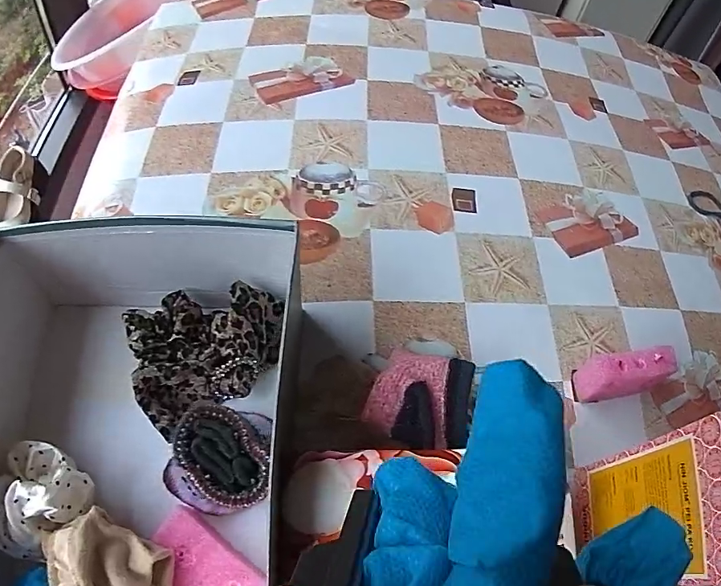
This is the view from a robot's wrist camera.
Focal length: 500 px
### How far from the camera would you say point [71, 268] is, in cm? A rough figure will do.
Maybe 29 centimeters.

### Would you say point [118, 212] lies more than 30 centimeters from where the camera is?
Yes

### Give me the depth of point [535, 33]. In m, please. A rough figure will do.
It's about 0.53 meters away.

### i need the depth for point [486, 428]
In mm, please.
Depth: 82 millimeters.

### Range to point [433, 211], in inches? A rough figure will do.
Roughly 15 inches from the viewpoint.

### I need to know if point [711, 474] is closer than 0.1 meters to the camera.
No

